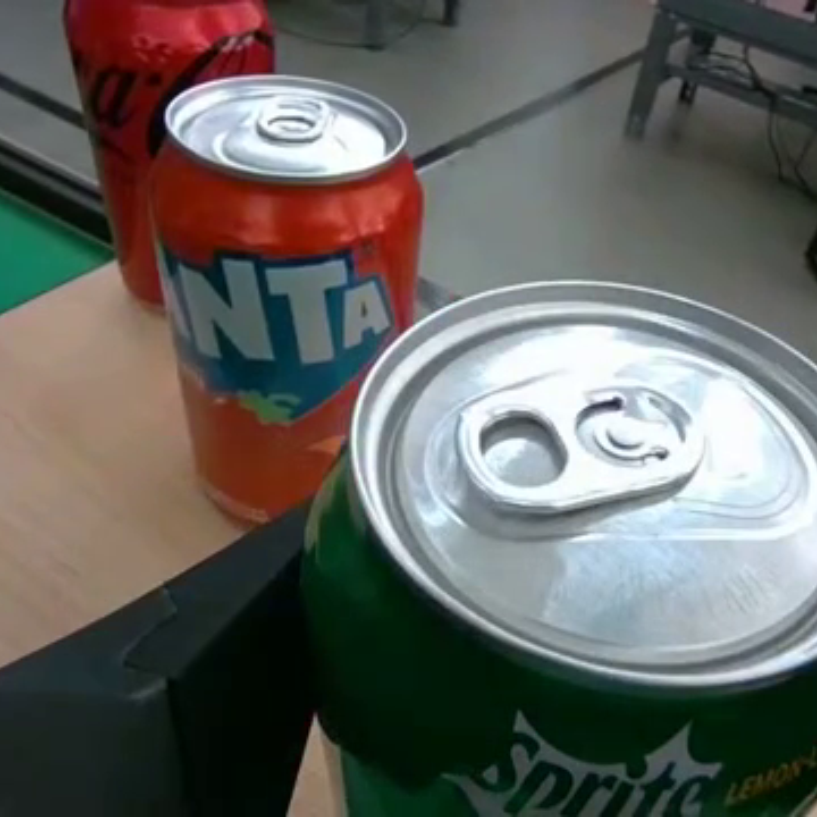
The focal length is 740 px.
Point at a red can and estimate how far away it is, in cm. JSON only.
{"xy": [287, 189], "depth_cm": 15.6}
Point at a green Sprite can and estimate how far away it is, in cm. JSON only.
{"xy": [604, 534], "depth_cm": 6.9}
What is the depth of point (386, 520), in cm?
6.8
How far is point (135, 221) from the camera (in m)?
0.267
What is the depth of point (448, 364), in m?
0.083
